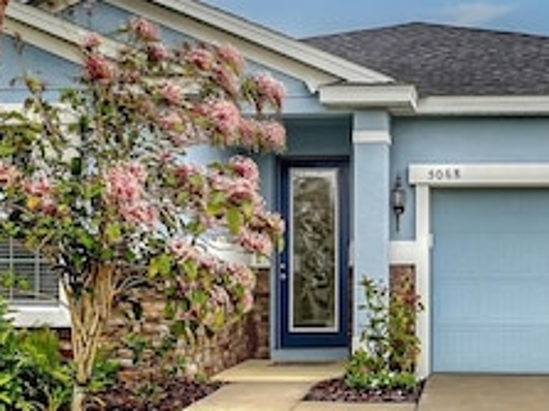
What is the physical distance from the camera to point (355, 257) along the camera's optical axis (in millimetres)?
8727

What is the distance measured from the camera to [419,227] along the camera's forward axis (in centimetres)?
896

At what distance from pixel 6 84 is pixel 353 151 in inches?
150

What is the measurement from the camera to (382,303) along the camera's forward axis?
28.2 feet

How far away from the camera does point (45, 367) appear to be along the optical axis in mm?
7301

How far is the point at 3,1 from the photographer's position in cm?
717

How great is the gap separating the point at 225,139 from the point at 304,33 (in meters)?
10.3

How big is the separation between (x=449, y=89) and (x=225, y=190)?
13.0ft

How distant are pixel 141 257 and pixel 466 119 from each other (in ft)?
13.8

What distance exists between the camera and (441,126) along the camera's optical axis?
9019 mm

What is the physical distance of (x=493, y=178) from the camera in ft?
28.8

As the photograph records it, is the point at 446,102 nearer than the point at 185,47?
No

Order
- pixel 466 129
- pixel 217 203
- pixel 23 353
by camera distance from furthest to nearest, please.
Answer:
1. pixel 466 129
2. pixel 23 353
3. pixel 217 203

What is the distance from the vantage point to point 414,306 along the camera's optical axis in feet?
27.9

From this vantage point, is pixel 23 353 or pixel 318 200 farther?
pixel 318 200

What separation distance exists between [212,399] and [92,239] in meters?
2.18

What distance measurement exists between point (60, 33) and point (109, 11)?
4.01 ft

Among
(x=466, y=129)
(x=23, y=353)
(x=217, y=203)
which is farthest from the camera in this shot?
(x=466, y=129)

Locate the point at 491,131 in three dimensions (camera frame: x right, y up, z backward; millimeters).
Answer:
(2551, 873, -8883)

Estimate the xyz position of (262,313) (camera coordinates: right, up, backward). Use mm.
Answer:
(-114, -1421, -10305)

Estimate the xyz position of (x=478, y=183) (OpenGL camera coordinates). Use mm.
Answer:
(2402, 264, -8864)

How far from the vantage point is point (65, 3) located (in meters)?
9.75

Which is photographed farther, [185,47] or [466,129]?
[466,129]
